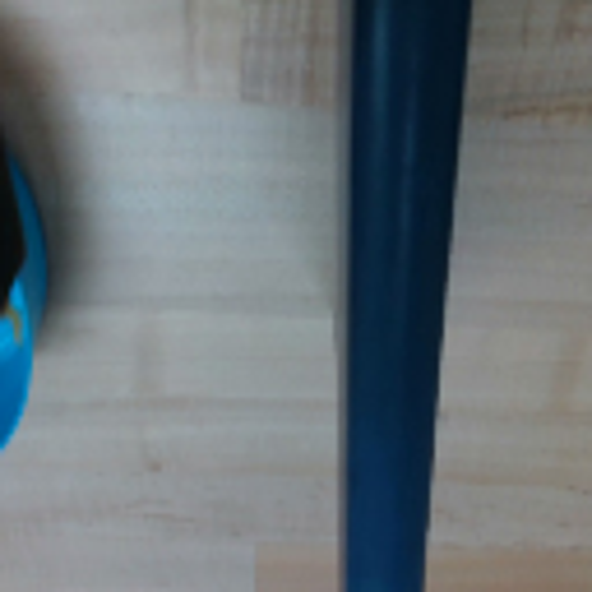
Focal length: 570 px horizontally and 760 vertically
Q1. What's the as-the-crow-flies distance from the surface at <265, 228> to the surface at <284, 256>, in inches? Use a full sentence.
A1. The distance separating the surface at <265, 228> and the surface at <284, 256> is roughly 0.5 in.

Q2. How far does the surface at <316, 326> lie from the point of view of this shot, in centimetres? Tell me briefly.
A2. The depth of the surface at <316, 326> is 26.3 cm.

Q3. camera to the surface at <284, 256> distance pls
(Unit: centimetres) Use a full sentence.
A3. From the viewpoint of this photo, the surface at <284, 256> is 25.0 cm away.

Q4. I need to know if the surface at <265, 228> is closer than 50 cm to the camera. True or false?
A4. true

